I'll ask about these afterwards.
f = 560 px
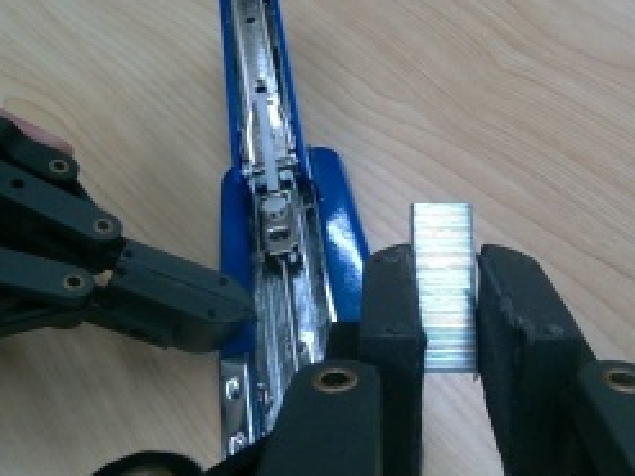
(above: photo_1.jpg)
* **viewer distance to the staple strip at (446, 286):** 9.3 cm
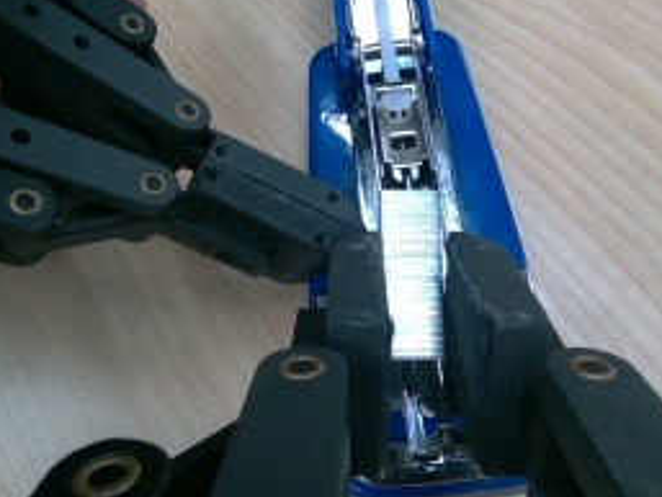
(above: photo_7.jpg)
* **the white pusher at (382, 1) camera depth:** 15.3 cm
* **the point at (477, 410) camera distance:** 7.6 cm
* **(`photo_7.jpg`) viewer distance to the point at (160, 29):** 20.5 cm
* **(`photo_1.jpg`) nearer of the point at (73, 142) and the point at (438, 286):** the point at (438, 286)
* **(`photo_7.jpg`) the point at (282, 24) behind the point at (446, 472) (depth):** 8.3 cm
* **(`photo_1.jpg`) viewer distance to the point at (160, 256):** 16.7 cm
